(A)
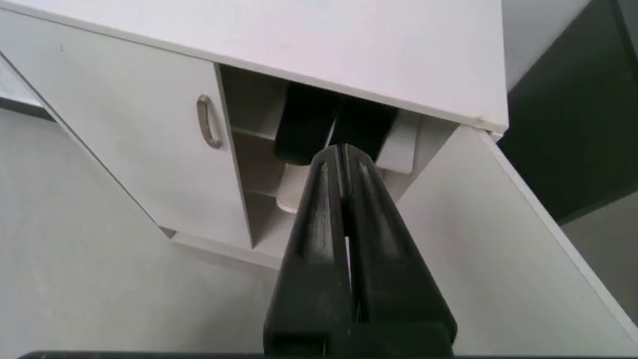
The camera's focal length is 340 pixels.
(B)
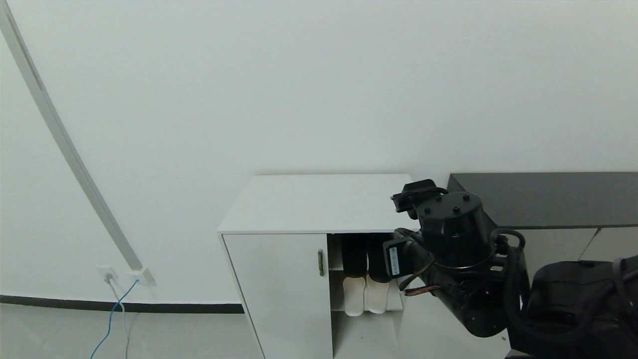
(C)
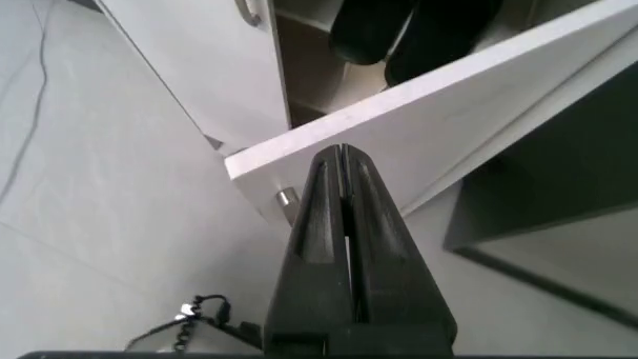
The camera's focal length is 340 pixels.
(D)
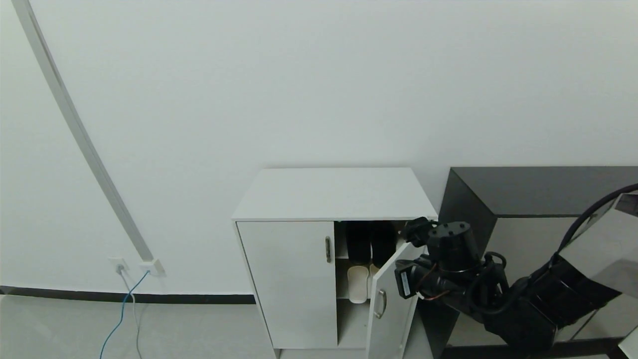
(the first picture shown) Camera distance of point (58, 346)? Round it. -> approximately 84cm
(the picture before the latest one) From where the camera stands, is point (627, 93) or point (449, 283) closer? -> point (627, 93)
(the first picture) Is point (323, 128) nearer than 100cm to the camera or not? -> yes
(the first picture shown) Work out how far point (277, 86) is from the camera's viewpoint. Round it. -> approximately 59cm
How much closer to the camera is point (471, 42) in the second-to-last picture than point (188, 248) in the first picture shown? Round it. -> 55cm
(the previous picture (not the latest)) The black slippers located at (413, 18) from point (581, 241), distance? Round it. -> approximately 47cm
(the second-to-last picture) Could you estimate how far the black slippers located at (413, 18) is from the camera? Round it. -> approximately 42cm
